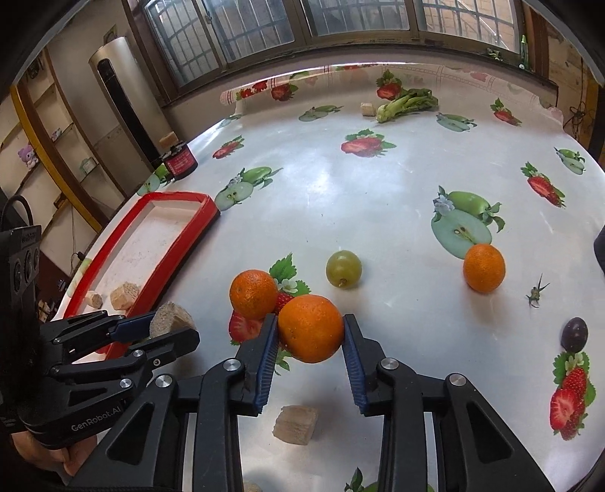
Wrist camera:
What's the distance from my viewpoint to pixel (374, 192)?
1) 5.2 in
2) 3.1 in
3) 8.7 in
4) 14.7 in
3
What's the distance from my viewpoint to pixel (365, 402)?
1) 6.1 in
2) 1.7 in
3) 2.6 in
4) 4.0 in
3
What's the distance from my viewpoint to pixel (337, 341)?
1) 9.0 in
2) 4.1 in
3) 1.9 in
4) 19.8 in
2
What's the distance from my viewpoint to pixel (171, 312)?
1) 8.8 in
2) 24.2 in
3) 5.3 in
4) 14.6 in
3
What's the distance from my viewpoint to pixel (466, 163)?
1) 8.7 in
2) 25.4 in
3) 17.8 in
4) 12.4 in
1
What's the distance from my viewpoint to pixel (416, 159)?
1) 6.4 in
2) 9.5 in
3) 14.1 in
2
